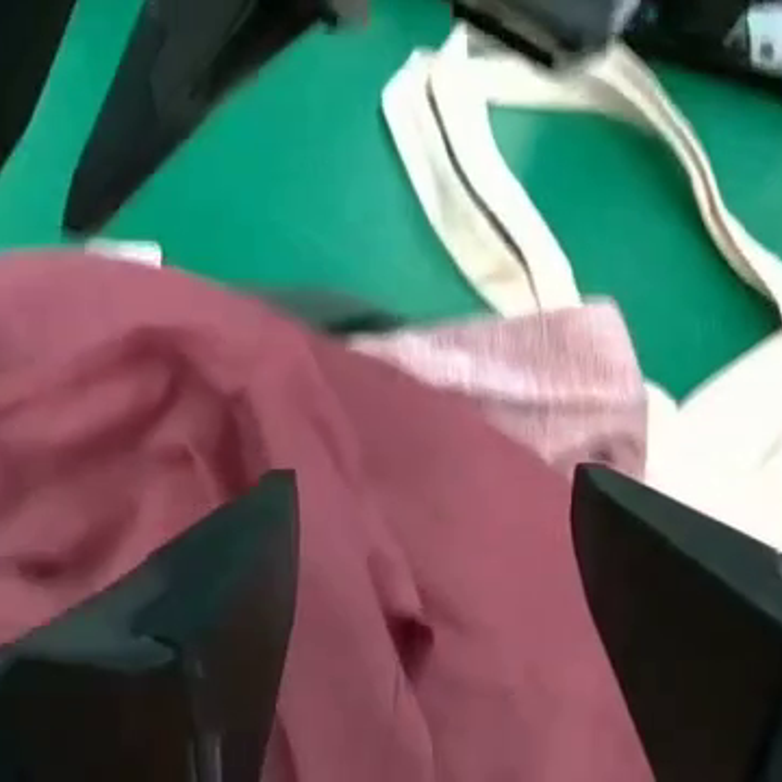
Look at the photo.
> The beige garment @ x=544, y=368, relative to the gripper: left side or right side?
Right.
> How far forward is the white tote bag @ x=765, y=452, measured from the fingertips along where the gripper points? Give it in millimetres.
203 millimetres.
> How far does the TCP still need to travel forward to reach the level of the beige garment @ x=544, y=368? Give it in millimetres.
121 millimetres.
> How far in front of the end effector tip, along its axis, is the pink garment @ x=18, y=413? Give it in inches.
2.8 inches.
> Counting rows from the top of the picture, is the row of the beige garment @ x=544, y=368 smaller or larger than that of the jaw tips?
Smaller.
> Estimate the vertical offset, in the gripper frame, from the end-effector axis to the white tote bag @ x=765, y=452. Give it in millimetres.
87 millimetres down.
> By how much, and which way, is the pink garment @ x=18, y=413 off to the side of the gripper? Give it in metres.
0.098 metres left.
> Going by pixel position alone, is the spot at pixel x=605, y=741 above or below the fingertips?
Below.
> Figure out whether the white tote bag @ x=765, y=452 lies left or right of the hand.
Right.
